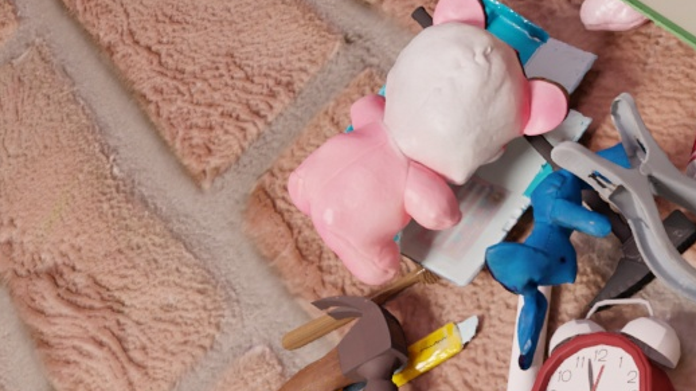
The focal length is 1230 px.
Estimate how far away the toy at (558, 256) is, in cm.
85.6
